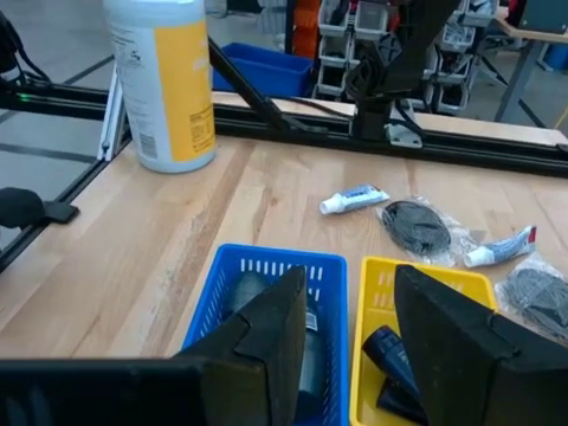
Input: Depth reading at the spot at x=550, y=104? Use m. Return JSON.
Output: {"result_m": 3.05}
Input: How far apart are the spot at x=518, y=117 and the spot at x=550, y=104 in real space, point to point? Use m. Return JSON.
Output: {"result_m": 0.54}
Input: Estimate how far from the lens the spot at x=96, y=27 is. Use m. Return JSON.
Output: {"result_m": 3.76}
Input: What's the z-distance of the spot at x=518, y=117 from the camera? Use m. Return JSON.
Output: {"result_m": 2.80}
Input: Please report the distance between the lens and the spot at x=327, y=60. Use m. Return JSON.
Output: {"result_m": 2.10}
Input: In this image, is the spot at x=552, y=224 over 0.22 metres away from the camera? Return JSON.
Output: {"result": true}
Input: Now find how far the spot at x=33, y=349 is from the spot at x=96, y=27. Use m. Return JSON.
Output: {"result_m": 4.21}
